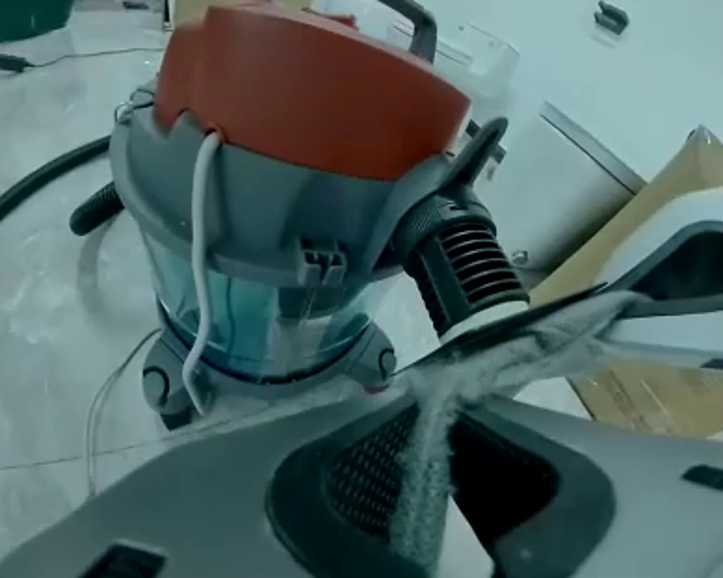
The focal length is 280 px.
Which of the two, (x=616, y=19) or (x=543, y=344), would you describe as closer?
(x=543, y=344)

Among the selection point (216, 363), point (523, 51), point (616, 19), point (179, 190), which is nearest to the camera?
point (179, 190)

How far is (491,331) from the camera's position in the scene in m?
0.106

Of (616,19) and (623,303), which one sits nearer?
(623,303)

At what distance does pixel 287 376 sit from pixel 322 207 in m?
0.246

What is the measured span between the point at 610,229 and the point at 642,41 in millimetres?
1311

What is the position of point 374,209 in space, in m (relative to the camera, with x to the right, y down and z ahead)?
(0.007, -0.046, 0.159)

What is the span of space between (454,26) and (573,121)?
1.876 metres

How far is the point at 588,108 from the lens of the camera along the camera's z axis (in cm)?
97.3

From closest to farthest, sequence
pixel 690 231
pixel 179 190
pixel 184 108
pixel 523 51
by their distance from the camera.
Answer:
pixel 690 231
pixel 184 108
pixel 179 190
pixel 523 51

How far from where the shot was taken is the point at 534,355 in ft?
0.314

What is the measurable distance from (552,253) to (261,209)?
907 millimetres

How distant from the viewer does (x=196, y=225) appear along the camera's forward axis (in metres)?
0.136

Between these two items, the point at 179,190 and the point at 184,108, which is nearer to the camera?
the point at 184,108

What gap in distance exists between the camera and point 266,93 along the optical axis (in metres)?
0.106

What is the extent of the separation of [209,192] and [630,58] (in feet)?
5.952

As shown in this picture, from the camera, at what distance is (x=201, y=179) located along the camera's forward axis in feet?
0.411

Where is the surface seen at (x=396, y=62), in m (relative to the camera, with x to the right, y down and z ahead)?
(0.011, -0.103, 0.104)

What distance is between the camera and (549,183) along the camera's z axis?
600 millimetres

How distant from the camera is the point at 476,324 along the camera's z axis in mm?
117

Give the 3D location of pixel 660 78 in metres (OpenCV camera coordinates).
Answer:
(1.350, -0.976, 0.610)

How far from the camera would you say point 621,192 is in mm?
523

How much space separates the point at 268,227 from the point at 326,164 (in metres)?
0.047
